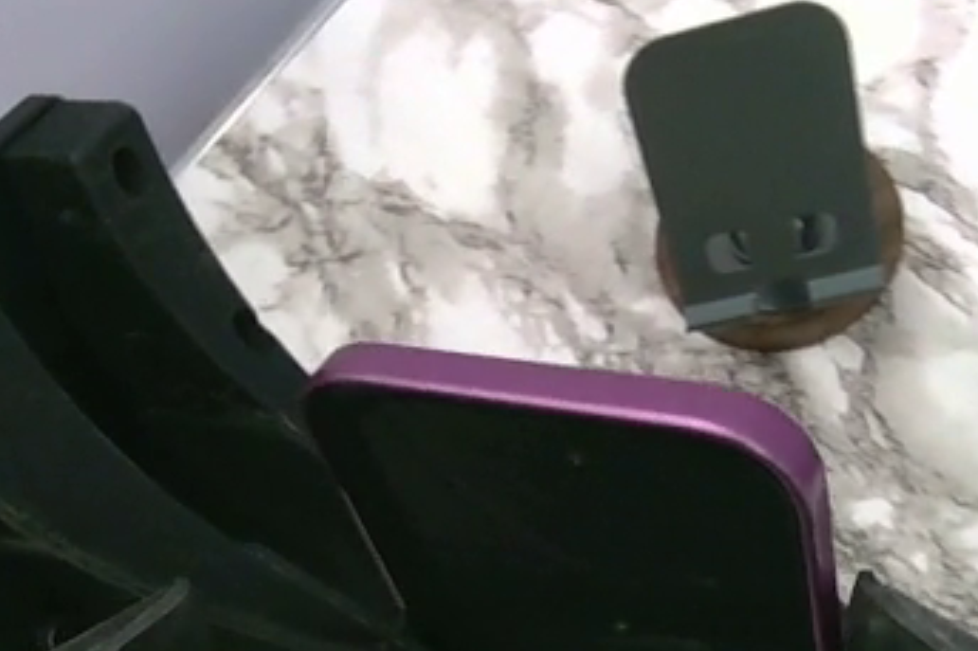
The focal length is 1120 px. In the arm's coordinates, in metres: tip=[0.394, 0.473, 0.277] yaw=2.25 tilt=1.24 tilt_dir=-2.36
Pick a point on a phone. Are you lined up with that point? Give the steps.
Phone: at (604, 538)
Where the gripper would land if lowered vertically: (564, 639)
Error right in the image ≈ 0.011 m
Error up in the image ≈ 0.009 m
Image right, in the arm's axes = (cos(yaw), sin(yaw)) = (cos(2.25), sin(2.25)) = (-0.628, 0.778)
Image up, in the arm's axes = (-sin(yaw), cos(yaw)) = (-0.778, -0.628)
Move = error right × image right + error up × image up = 0.011 × (-0.628, 0.778) + 0.009 × (-0.778, -0.628) = (-0.014, 0.003) m
New position = tip + move = (0.394, 0.473) + (-0.014, 0.003) = (0.380, 0.476) m
Length of the move = √((-0.014)² + 0.003²) = 0.014 m
Lined up (within 0.02 m)? 0.014 < 0.02, so yes
